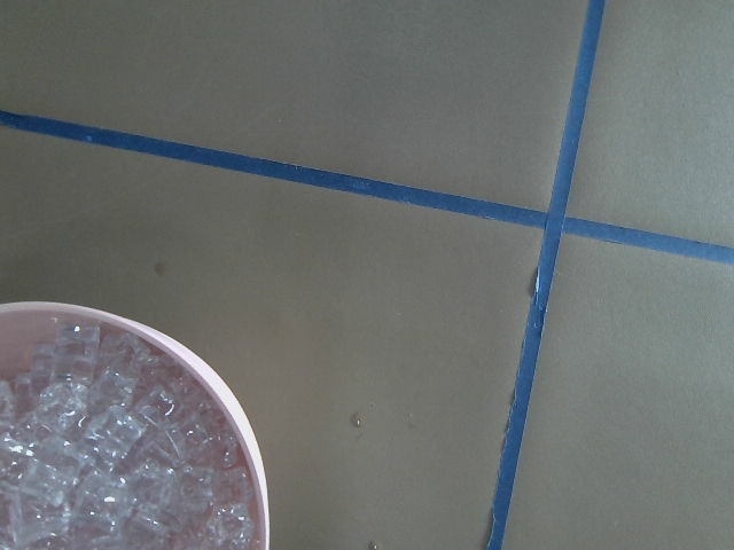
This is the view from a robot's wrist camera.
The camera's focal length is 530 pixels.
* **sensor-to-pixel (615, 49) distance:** 0.330 m
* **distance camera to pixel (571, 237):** 0.330 m
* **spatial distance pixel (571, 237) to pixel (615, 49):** 0.121 m
